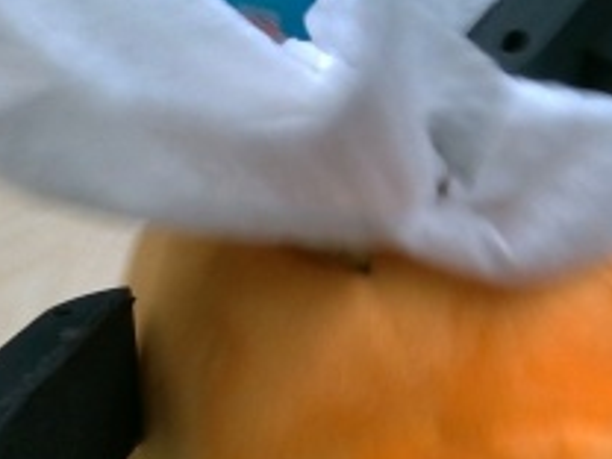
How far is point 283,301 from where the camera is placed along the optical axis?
0.242 feet

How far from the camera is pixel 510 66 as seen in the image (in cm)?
6.8

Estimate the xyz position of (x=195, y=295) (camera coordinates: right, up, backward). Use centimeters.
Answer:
(-1.4, -0.9, -8.3)

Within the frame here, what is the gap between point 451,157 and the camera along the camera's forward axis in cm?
7.2

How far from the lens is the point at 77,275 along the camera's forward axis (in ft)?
0.709

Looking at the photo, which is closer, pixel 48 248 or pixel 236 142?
pixel 236 142

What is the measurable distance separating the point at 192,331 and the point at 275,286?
0.014 meters

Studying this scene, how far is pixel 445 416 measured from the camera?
6.5 cm

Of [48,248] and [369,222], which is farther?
[48,248]

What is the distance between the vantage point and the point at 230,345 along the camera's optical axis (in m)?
0.076

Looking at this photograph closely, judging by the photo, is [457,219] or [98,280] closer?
[457,219]

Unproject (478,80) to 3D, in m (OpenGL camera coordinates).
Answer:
(0.018, 0.016, -0.068)

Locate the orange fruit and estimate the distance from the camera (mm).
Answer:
(419,439), 64 mm

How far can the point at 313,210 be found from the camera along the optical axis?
71mm

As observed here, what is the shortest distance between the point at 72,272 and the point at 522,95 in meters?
0.182

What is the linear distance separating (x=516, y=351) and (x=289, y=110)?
1.38 inches

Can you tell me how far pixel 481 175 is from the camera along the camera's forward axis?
0.072 m
